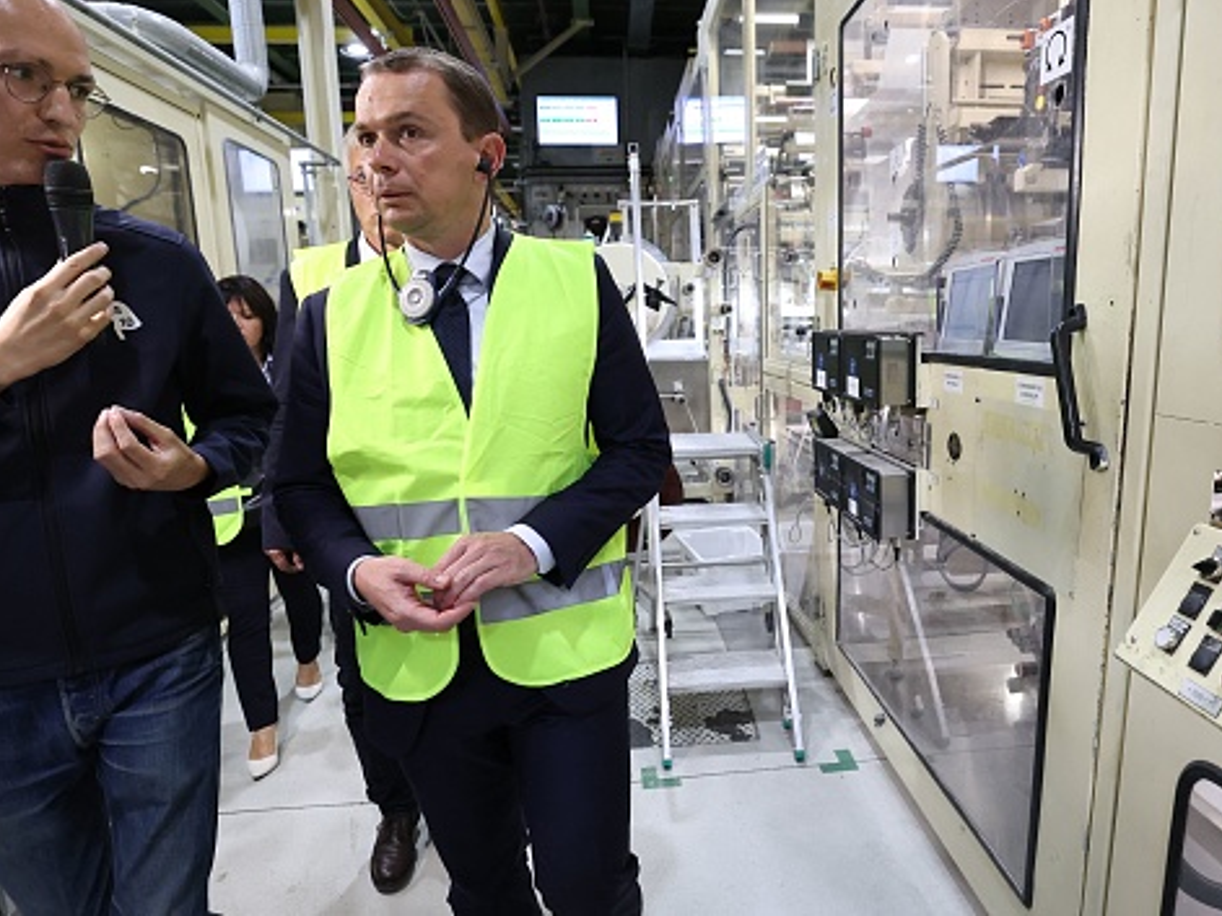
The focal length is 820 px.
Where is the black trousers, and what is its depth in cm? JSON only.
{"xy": [351, 707], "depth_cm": 157.5}
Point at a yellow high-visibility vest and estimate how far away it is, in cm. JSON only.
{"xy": [476, 463], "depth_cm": 99.1}
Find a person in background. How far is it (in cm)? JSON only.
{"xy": [281, 551], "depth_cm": 155.8}
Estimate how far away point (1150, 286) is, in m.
1.041
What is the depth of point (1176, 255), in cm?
100.6
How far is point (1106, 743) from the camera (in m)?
1.145
